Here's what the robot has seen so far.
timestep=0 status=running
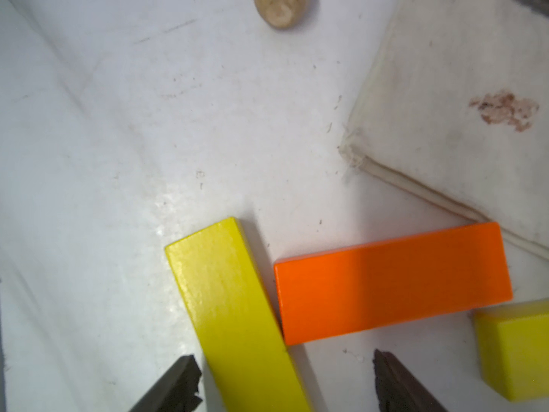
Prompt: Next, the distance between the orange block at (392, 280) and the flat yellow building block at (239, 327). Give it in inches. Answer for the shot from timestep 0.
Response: Straight line: 2.4 inches.

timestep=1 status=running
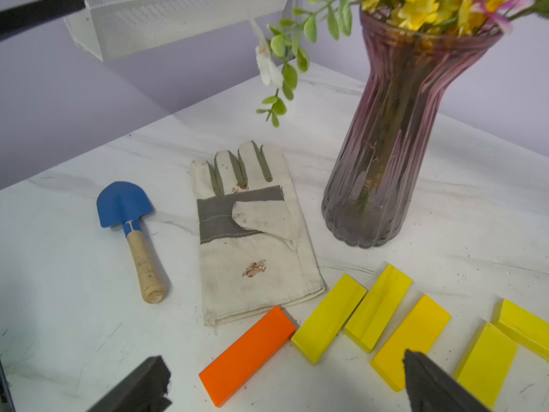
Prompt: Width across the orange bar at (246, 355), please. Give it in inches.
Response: Close to 1.2 inches.

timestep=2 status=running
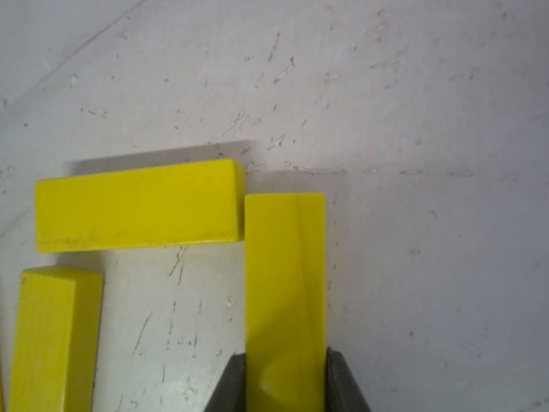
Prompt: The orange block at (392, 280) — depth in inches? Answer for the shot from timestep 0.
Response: That's 3.9 inches.

